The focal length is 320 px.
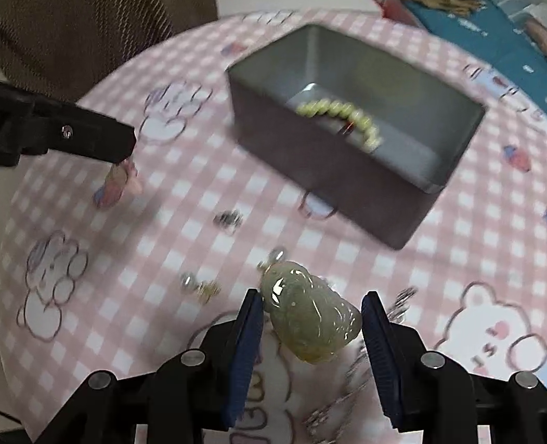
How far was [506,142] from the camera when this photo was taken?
0.750ft

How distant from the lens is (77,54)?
562 mm

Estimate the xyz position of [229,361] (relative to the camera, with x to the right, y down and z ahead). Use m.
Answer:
(-0.012, 0.036, 0.078)

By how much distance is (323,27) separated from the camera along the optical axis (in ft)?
0.671

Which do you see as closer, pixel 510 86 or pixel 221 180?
pixel 221 180

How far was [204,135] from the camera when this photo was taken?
24.1 cm

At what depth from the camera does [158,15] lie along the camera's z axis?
0.519 m

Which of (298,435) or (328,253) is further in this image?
(328,253)

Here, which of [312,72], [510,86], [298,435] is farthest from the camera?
[510,86]

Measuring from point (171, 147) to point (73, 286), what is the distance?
0.415ft

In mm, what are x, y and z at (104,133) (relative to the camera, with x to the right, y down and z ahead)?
(-69, -35, 113)

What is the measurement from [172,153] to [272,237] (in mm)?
104

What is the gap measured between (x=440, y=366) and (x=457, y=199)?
0.172m

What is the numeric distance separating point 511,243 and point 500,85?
206 mm

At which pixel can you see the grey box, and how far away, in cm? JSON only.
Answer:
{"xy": [415, 125], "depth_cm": 21.5}

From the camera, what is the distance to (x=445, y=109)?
18.4cm

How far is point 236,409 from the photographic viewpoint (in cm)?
7.1

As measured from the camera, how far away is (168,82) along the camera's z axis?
28.0 centimetres

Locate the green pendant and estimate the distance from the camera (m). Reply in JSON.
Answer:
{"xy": [309, 320], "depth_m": 0.113}
